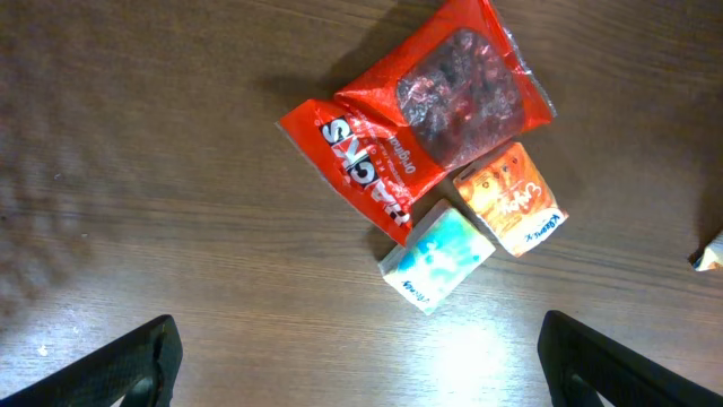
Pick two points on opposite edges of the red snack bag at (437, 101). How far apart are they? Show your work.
True size ≈ 15.0 cm
Edge pixels: (335, 188), (511, 39)
Size in pixels = √((511 - 335)² + (188 - 39)²) = 231 px
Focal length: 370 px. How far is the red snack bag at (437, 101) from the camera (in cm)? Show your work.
Distance from the camera = focal length × true size / size in pixels = 370 × 15.0 / 231 = 24.0 cm
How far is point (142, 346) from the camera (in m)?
0.080
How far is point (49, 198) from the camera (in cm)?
25.5
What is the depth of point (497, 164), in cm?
25.5
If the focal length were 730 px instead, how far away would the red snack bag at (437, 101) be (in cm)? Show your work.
Distance from the camera = focal length × true size / size in pixels = 730 × 15.0 / 231 = 47.4 cm
